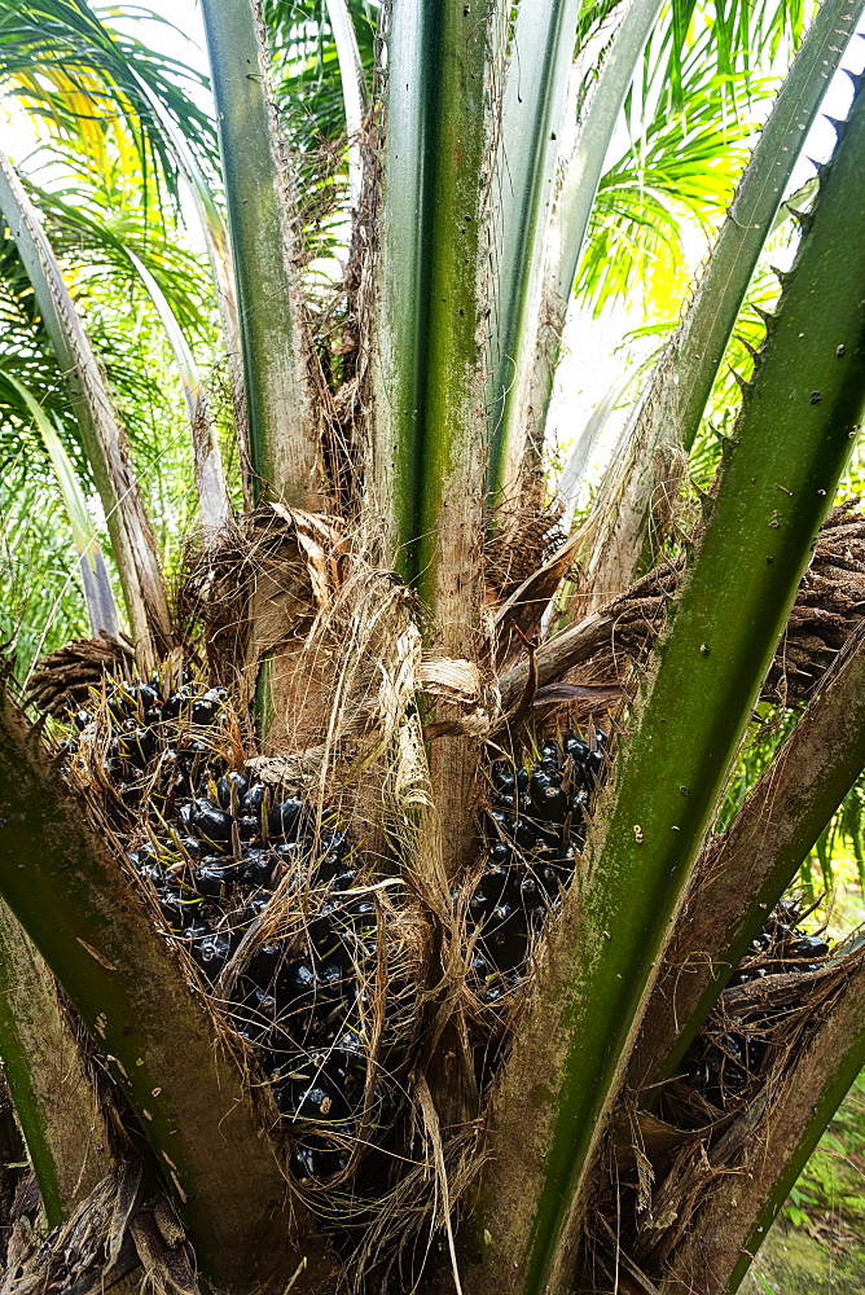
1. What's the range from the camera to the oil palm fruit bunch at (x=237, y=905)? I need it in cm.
87cm
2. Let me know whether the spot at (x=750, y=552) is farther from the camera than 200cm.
no
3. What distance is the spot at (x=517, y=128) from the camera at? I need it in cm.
109cm
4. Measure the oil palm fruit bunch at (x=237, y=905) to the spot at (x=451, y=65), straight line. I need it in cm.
66cm
